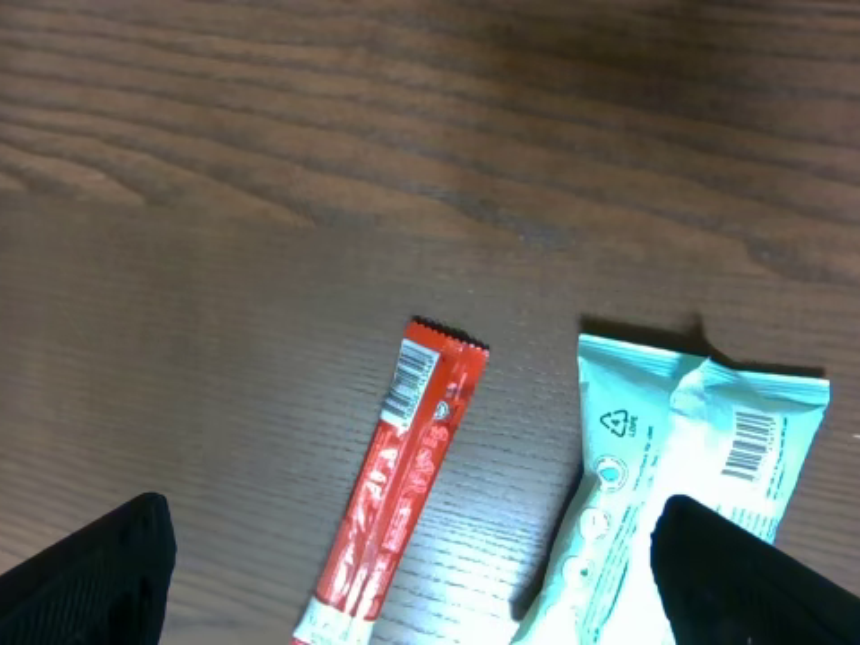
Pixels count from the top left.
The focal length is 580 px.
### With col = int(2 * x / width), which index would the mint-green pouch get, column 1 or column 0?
Column 1

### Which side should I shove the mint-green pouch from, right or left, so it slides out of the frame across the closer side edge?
Left

